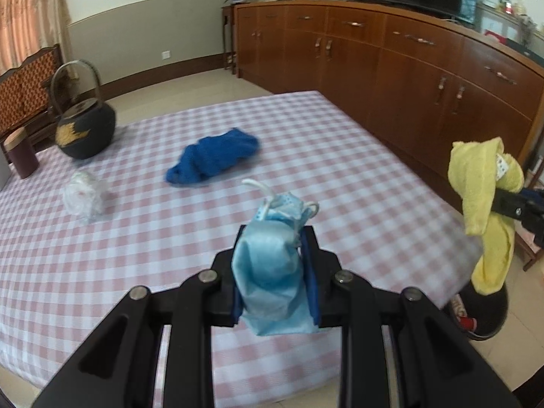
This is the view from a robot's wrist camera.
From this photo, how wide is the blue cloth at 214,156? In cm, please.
5.3 centimetres.
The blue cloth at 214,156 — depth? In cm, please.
28.4 centimetres.
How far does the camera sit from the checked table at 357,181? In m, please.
0.301 metres.
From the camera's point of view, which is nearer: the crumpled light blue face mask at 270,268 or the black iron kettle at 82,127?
The crumpled light blue face mask.
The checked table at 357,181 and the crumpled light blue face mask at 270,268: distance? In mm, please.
250 millimetres.
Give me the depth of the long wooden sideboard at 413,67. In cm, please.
79.6 centimetres.
